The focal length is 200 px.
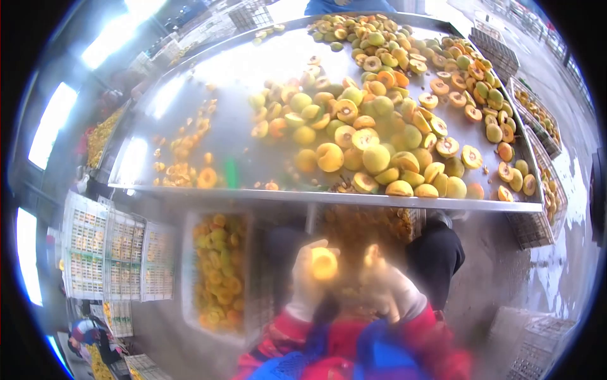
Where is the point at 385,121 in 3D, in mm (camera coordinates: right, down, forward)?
(197, -194, 449)

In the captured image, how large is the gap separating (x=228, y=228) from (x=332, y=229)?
0.422 metres

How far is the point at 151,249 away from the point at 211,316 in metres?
0.626

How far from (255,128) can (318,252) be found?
0.405 meters

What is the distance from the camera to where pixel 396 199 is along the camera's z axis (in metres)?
0.370

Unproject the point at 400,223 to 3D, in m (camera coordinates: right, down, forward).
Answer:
(0.319, 0.094, 0.623)

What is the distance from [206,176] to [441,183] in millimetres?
639

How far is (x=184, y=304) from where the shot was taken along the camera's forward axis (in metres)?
0.623

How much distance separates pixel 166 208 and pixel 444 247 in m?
1.791

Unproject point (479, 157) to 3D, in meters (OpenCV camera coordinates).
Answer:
(0.435, -0.101, 0.348)

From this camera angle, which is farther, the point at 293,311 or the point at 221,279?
the point at 221,279

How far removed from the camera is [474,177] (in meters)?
0.373

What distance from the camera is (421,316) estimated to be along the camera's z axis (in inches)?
9.57

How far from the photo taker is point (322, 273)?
0.348m

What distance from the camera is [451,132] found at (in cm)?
42.9

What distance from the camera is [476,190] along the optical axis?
339 millimetres

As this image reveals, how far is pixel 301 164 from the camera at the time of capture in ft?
1.591

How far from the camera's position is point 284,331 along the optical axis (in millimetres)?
295

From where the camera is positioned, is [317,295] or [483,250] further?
[483,250]

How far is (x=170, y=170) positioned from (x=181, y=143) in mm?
126
